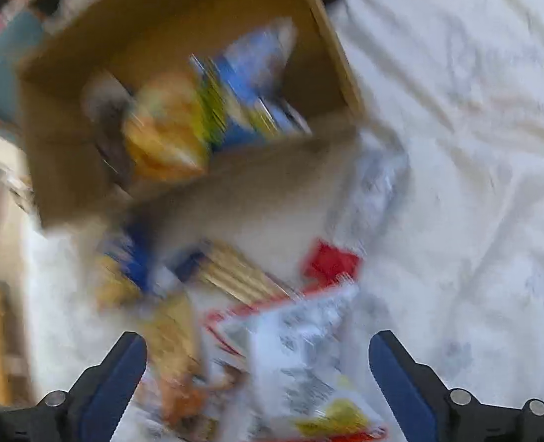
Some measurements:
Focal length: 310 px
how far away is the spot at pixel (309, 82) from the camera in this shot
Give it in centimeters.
about 23.9 centimeters
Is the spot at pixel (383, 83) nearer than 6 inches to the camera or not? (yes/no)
no
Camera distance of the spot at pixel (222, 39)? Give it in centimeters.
about 25.4 centimeters
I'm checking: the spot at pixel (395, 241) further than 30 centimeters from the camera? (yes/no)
no
